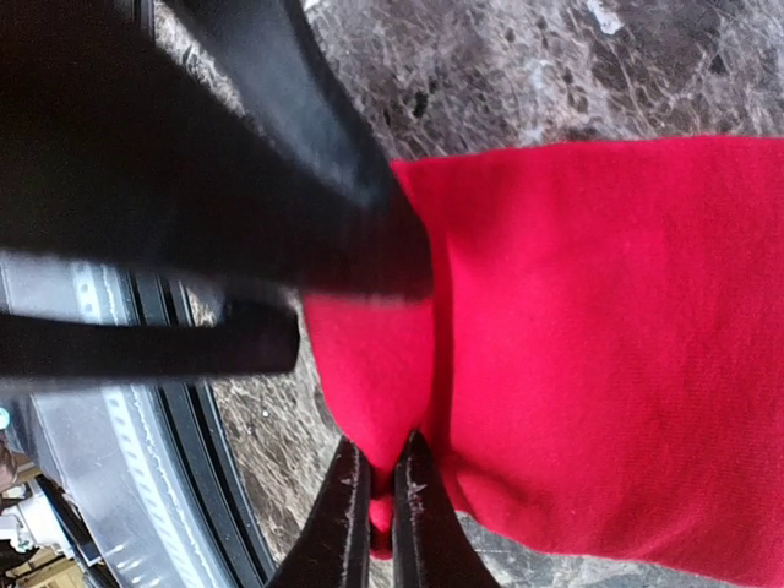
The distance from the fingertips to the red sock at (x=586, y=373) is 41 millimeters.
